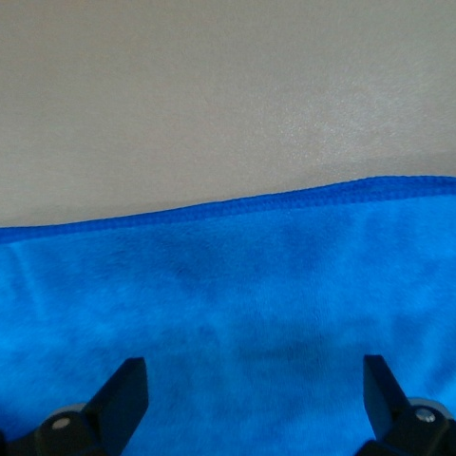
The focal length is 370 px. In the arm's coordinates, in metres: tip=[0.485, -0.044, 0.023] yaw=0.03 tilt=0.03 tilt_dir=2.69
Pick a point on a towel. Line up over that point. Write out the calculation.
Towel: at (253, 303)
Spot straight below the gripper: (259, 342)
Error right in the picture ≈ -0.002 m
Error up in the picture ≈ 0.021 m
Picture right, in the arm's axes = (cos(yaw), sin(yaw)) = (cos(0.03), sin(0.03)) = (1.000, 0.030)
Picture up, in the arm's axes = (-sin(yaw), cos(yaw)) = (-0.030, 1.000)
Move = error right * picture right + error up * picture up = -0.002 * (1.000, 0.030) + 0.021 * (-0.030, 1.000) = (-0.003, 0.021) m
Goal = tip + move = (0.485, -0.044) + (-0.003, 0.021) = (0.482, -0.023) m
Length of the move = sqrt((-0.003)^2 + 0.021^2) = 0.021 m
Already lined up (within 0.02 m)? 0.021 >= 0.02, so no
